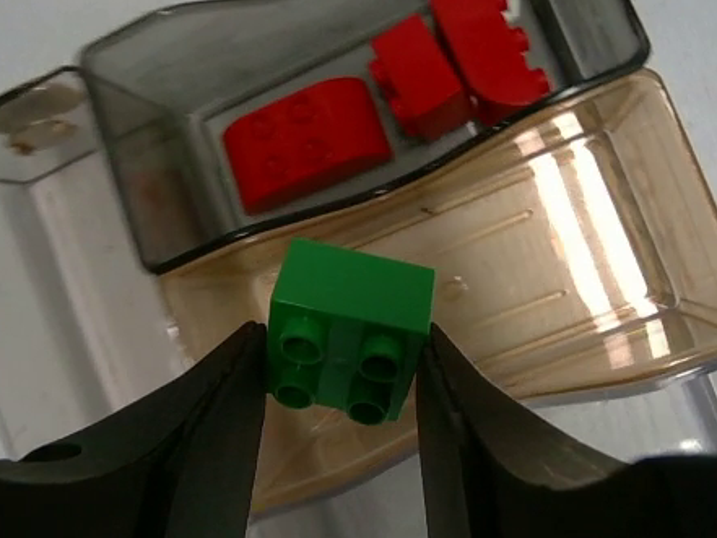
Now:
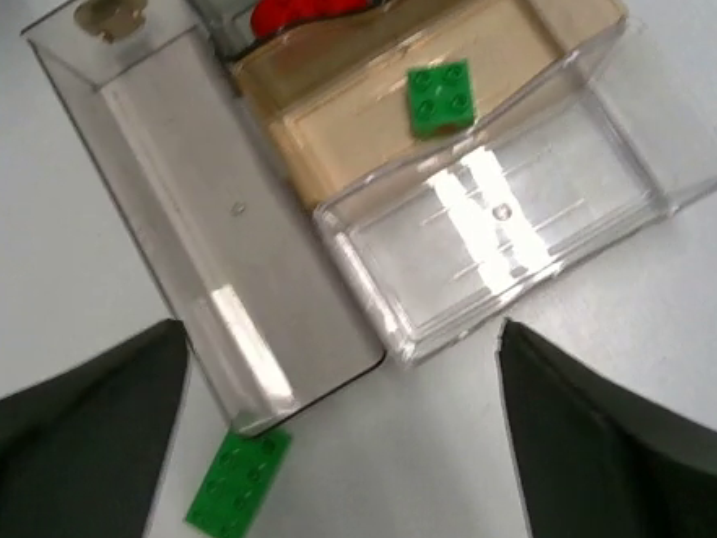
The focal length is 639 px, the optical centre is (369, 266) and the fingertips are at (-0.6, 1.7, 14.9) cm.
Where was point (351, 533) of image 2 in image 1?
out of view
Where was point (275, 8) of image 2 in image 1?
[251, 141]
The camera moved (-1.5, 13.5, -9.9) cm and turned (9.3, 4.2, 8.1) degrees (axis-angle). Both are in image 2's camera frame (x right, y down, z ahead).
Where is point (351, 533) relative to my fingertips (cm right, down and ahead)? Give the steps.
Same point in image 1: out of view, so can't triangulate
Depth by eye ≈ 32.1 cm
Right of the camera = (x - centre x) × depth / focal length = (351 - 369) × 32.1 / 639 = -0.9 cm
Down from the camera = (y - centre y) × depth / focal length = (533 - 266) × 32.1 / 639 = 13.4 cm
From the fingertips = (right, down, depth) - fingertips = (-0.9, 13.4, 32.1) - (-0.6, 1.7, 14.9) = (-0.3, 11.7, 17.2) cm
Between the fingers? no
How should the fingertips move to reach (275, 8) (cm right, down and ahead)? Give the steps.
Same point in image 1: (251, 141)
Lens distortion: small
With the camera's turn undone = (251, 141) rotated by (-9.3, -4.2, -8.1) degrees = (195, 266)
Parallax in y = 266 - 8 = 258 px
Pixels from centre = 266 - 266 = 0 px
Depth = (focal length × move down - pixels from centre × move ahead) / parallax = (639 × 13.5 - 0 × (-9.9)) / 258 = (8626.5 - 0) / 258 = 8626.5 / 258 = 33.4 cm
Right of the camera = (x - centre x) × depth / focal length = (275 - 369) × 33.4 / 639 = -4.9 cm
Down from the camera = (y - centre y) × depth / focal length = (8 - 266) × 33.4 / 639 = -13.5 cm
From the fingertips = (right, down, depth) - fingertips = (-4.9, -13.5, 33.4) - (-0.6, 1.7, 14.9) = (-4.3, -15.2, 18.5) cm
Between the fingers? no
